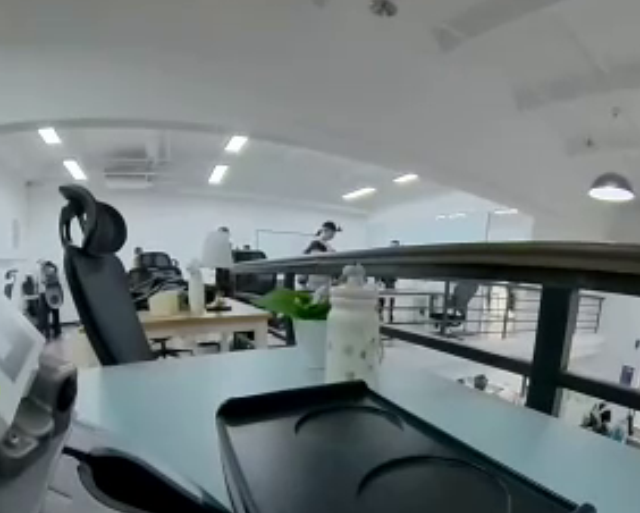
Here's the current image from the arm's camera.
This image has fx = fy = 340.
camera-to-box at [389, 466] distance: 0.2 m
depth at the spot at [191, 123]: 3.2 m
